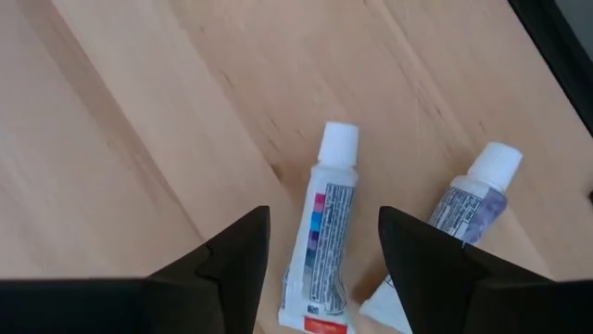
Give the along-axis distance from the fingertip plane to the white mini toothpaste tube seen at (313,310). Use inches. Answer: 0.3 inches
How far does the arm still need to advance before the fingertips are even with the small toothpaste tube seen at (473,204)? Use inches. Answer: 0.7 inches
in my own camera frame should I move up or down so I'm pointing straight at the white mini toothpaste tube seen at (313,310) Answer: down
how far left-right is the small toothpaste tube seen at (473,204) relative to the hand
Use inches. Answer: right: 2.5 inches
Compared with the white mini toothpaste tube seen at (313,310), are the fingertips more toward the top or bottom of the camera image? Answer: top
